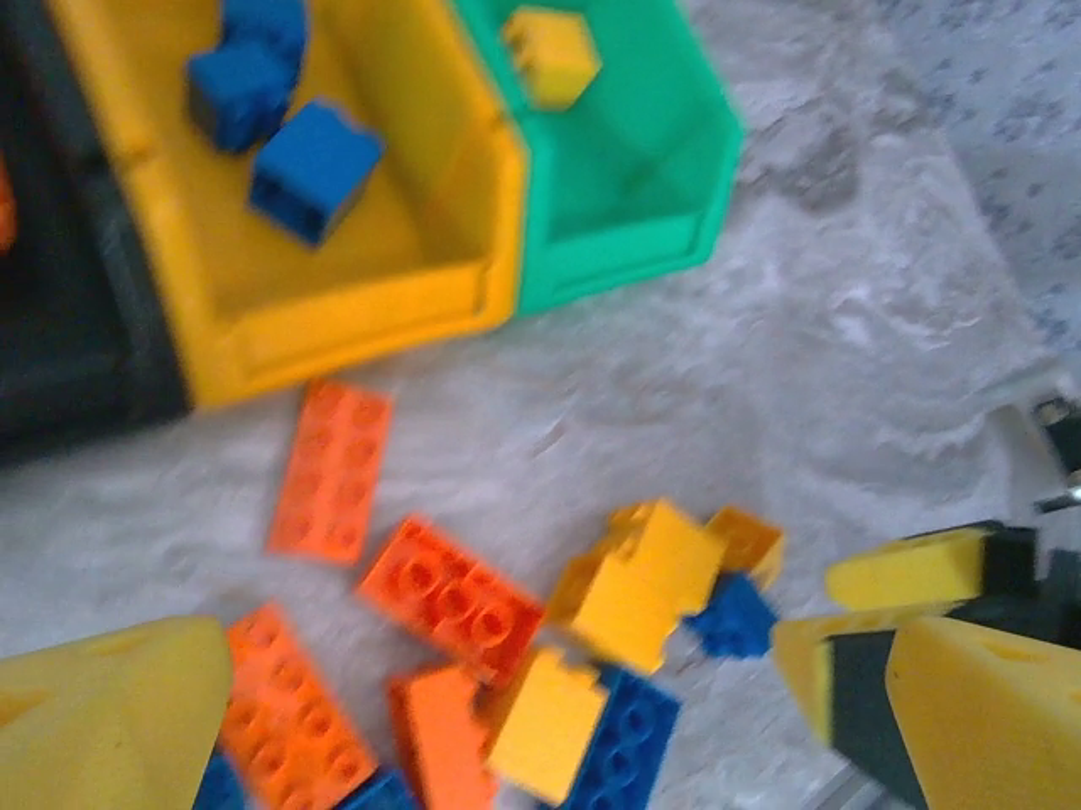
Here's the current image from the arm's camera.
Prompt: Which of the yellow-orange bin near [267, 311] and the blue lego near [313, 167] is the camera farther from?
Response: the blue lego

Prompt: Is the breadth of the blue brick near [737, 620] smaller than 3 inches? Write 1 for yes and 0 for no.
Response: 1

Prompt: In this picture, how far from the camera is the green bin near [632, 169]? Round it. Spell it out.
Response: thirteen inches

